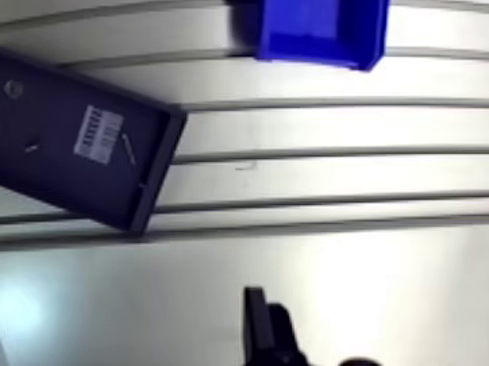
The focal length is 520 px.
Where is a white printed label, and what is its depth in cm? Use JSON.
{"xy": [101, 123], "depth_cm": 47.7}
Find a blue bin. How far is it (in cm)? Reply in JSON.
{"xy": [324, 6], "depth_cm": 43.3}
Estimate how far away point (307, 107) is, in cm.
47.7
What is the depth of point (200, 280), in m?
0.54
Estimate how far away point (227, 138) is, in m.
0.49
